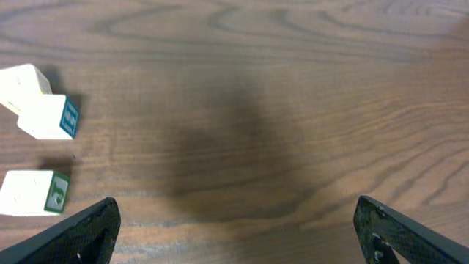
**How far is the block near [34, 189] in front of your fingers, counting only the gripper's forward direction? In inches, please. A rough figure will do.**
3in

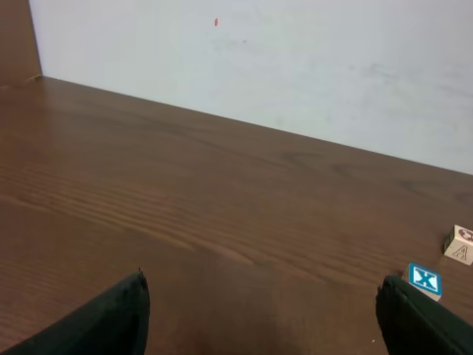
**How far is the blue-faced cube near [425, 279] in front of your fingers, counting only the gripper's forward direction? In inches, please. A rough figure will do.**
6in

